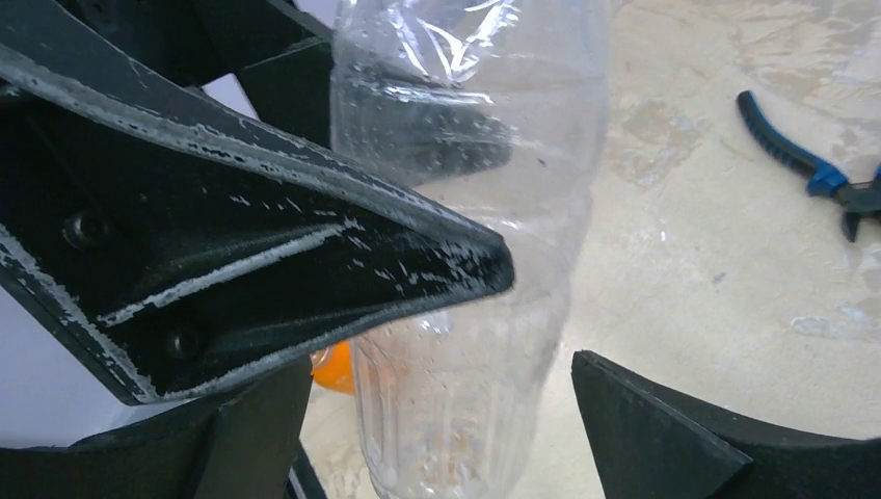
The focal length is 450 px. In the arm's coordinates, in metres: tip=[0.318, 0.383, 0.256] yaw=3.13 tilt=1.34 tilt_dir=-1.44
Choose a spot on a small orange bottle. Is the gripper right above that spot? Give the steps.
Small orange bottle: at (331, 361)
Going straight down, the gripper lands at: (441, 366)
Gap right in the image ≈ -0.191 m
Gap up in the image ≈ 0.079 m
Image right, in the arm's axes = (cos(yaw), sin(yaw)) = (cos(3.13), sin(3.13)) = (-1.000, 0.012)
Image up, in the arm's axes = (-sin(yaw), cos(yaw)) = (-0.012, -1.000)
Move = gap right × image right + gap up × image up = -0.191 × (-1.000, 0.012) + 0.079 × (-0.012, -1.000) = (0.190, -0.081) m
Goal = tip + move = (0.318, 0.383) + (0.190, -0.081) = (0.508, 0.302) m
Distance to move = √(0.190² + (-0.081)²) = 0.207 m
Lined up (within 0.02 m)? 0.207 ≥ 0.02, so no
